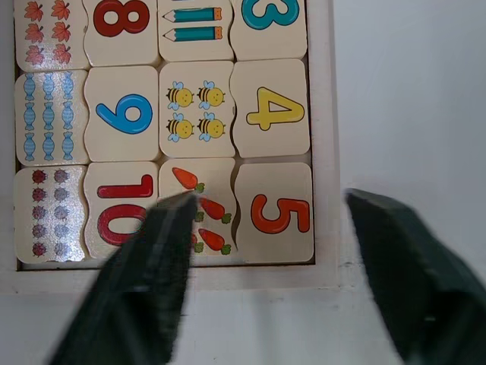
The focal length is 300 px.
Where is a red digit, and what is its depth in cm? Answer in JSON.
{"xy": [267, 226], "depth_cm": 11.1}
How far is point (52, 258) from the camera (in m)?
0.112
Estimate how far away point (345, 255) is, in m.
0.111
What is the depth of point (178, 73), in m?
0.110
